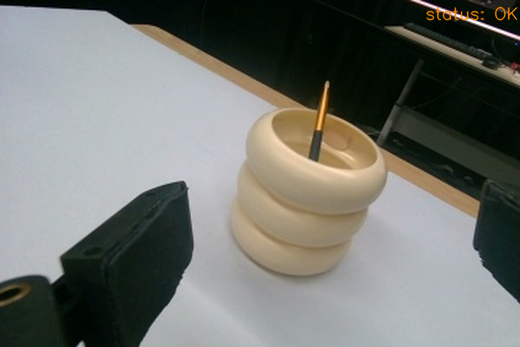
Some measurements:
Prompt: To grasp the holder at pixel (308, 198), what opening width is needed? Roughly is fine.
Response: 10 cm or so.

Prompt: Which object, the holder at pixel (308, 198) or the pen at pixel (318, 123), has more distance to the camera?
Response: The pen.

